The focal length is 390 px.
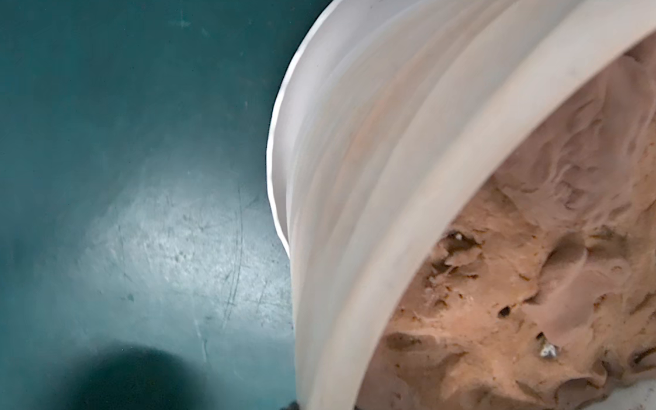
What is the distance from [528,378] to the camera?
143mm

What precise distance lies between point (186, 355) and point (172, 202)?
0.333 ft

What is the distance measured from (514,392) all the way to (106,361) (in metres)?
0.244

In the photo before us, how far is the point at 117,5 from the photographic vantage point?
7.62 inches

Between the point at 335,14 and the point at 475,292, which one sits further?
the point at 335,14

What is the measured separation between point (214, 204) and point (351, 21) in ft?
0.400

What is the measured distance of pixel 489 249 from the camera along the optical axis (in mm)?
123

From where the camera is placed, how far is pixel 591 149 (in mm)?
113

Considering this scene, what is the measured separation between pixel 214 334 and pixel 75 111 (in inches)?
5.85

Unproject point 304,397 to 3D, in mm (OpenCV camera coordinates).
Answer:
(-5, 36, 77)

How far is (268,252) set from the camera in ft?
0.804

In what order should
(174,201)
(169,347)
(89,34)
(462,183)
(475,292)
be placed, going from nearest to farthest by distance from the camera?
(462,183)
(475,292)
(89,34)
(174,201)
(169,347)

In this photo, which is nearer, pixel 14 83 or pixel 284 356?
pixel 14 83

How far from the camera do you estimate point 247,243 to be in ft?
0.794

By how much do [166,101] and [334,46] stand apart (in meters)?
0.093

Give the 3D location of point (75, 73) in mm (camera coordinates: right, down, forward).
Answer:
(-128, -62, 200)

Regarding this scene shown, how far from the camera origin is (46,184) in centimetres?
21.5

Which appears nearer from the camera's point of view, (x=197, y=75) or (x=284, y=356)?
(x=197, y=75)

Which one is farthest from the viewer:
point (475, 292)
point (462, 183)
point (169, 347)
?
point (169, 347)

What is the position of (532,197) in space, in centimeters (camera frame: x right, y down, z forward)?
(6.1, -0.2, 11.7)

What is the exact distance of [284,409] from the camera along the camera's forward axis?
80 millimetres

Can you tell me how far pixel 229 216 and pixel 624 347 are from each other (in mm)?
197

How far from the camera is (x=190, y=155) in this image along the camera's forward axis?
220mm
